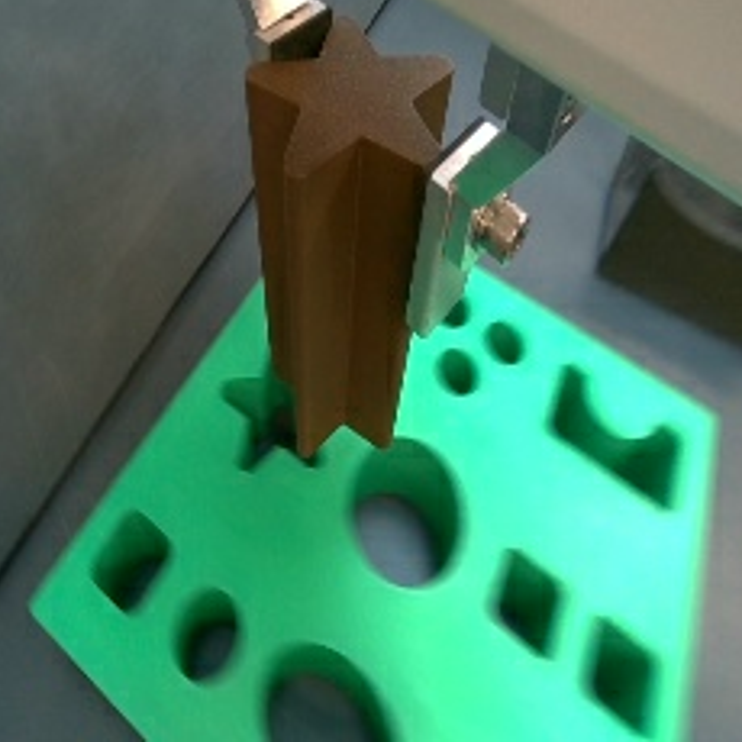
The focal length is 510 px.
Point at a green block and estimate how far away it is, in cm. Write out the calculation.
Location: (559, 491)
Endpoints: (101, 508), (708, 508)
Span in pixels = 708 - 101 = 607 px
Actual span ~ 27.9 cm
Distance from the camera = focal length * actual span / span in pixels = 510 * 27.9 / 607 = 23.4 cm
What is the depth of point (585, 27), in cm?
6.4
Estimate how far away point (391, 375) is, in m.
0.144
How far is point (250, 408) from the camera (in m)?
0.266
